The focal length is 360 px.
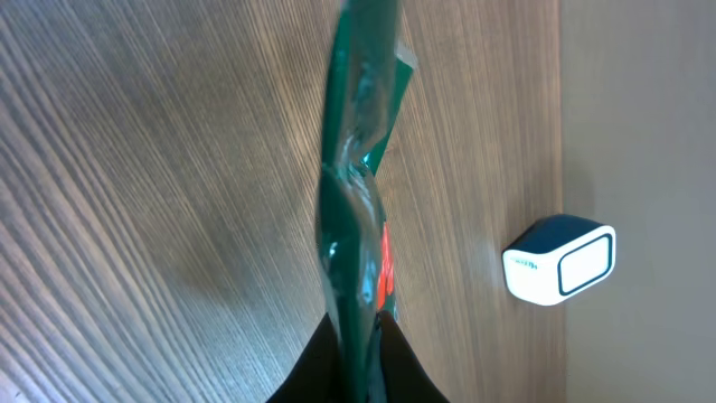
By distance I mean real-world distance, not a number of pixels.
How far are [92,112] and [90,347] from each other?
0.15 meters

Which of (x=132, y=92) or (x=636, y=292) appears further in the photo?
(x=636, y=292)

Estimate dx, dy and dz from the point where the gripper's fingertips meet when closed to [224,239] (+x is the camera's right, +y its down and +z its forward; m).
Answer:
(-0.098, -0.007, 0.171)

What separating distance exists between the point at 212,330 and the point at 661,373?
0.65m

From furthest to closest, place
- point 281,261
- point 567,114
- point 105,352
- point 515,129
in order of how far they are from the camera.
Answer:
1. point 567,114
2. point 515,129
3. point 281,261
4. point 105,352

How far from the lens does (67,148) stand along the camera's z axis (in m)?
0.20

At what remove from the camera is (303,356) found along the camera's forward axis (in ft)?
0.22

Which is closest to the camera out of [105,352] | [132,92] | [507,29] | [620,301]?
[132,92]

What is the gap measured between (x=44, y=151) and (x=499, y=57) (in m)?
0.40

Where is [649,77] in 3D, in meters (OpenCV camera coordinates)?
(0.319, -0.137, 0.394)

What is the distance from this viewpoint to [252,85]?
0.25 meters

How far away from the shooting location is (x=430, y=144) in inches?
14.33

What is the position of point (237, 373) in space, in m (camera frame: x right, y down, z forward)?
(-0.100, 0.140, 0.297)

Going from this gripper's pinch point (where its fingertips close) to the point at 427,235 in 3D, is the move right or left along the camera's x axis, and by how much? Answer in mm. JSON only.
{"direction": "right", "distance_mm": 75}

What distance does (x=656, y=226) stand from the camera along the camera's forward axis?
0.46 meters

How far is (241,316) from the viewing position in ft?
0.94

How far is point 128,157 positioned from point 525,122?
42.0 cm

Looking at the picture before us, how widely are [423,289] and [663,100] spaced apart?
335 mm

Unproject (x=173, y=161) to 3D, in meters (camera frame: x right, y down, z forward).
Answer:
(-0.121, -0.027, 0.236)

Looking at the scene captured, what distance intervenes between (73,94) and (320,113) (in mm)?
157

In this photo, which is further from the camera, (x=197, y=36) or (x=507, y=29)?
(x=507, y=29)

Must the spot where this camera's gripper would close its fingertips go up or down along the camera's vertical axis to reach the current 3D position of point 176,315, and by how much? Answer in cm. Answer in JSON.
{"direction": "down", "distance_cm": 4.7}

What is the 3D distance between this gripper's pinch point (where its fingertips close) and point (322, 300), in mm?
244

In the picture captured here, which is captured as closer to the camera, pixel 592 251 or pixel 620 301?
pixel 592 251

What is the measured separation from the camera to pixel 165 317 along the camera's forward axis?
0.836 ft

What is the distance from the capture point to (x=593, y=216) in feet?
1.70

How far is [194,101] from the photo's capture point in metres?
0.24
